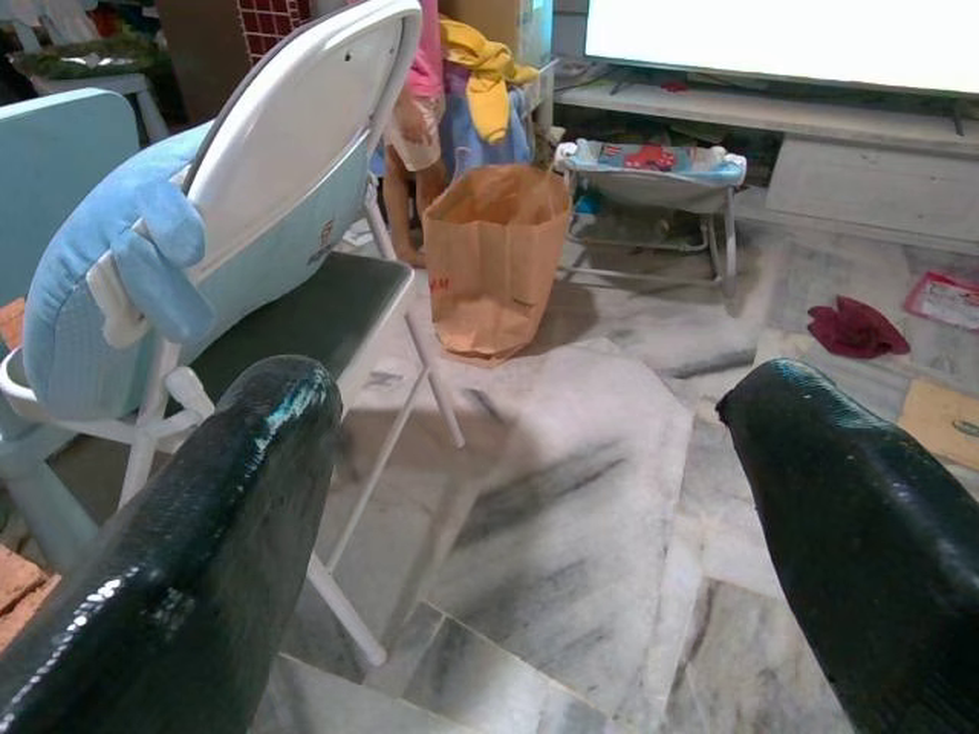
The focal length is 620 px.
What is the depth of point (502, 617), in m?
0.901
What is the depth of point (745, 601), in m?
0.917
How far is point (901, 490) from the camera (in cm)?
6.5
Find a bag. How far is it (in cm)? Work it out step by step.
Position in the image: (493, 251)
Opposite edges: (463, 357), (509, 163)
Size in pixels = √((509 − 463)² + (357 − 163)²) = 199 px
Real size ≈ 41.6 cm
Depth = focal length × real size / size in pixels = 620 × 41.6 / 199 = 129.6 cm
